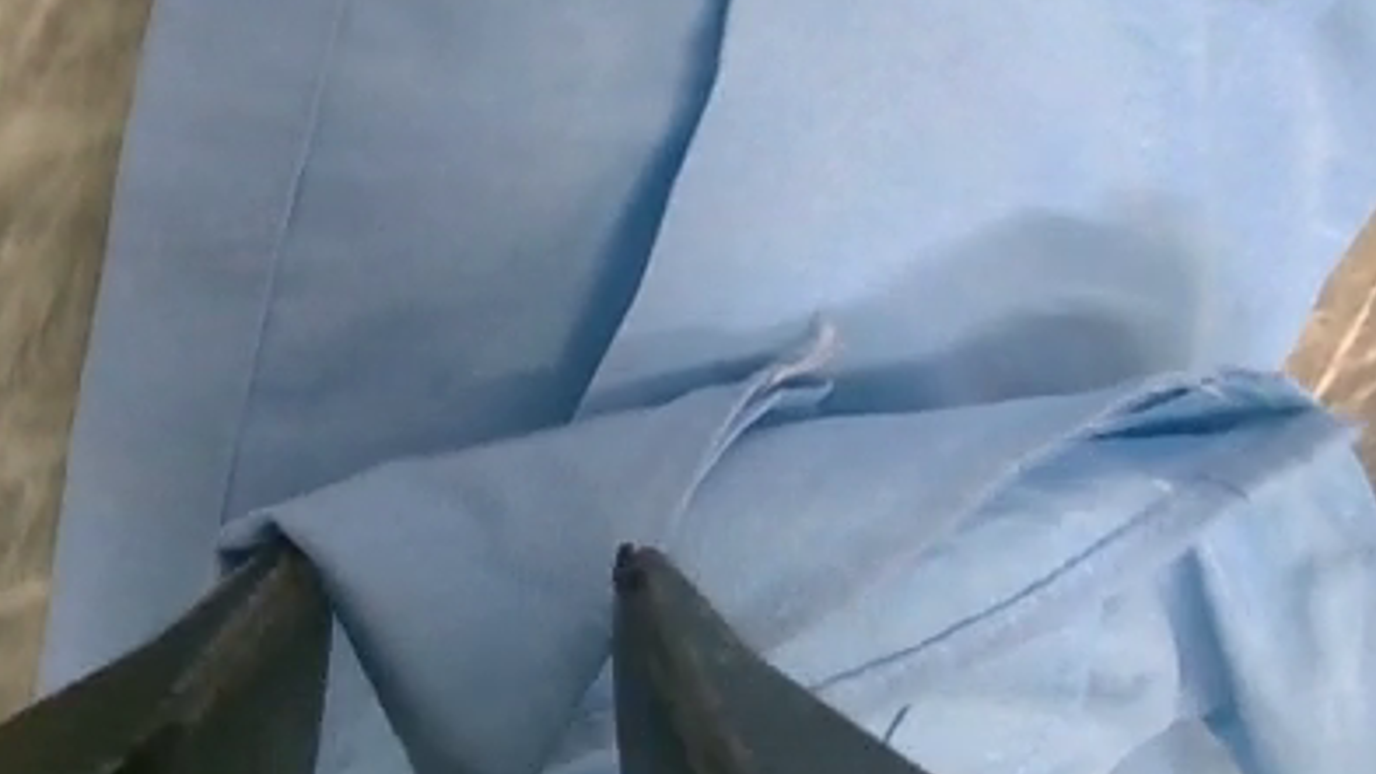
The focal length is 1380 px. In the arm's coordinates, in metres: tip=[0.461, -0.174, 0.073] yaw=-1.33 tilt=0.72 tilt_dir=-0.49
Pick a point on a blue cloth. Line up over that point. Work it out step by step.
Blue cloth: at (796, 47)
Where the gripper would land: (368, 481)
Offset right in the image ≈ 0.078 m
Offset up in the image ≈ 0.048 m
Image right, in the arm's axes = (cos(yaw), sin(yaw)) = (cos(-1.33), sin(-1.33)) = (0.238, -0.971)
Image up, in the arm's axes = (-sin(yaw), cos(yaw)) = (0.971, 0.238)
Move = offset right × image right + offset up × image up = 0.078 × (0.238, -0.971) + 0.048 × (0.971, 0.238) = (0.065, -0.064) m
Target = tip + move = (0.461, -0.174) + (0.065, -0.064) = (0.526, -0.238) m
Length of the move = √(0.065² + (-0.064)²) = 0.091 m
Lined up before the move (within 0.02 m)? 0.091 ≥ 0.02, so no
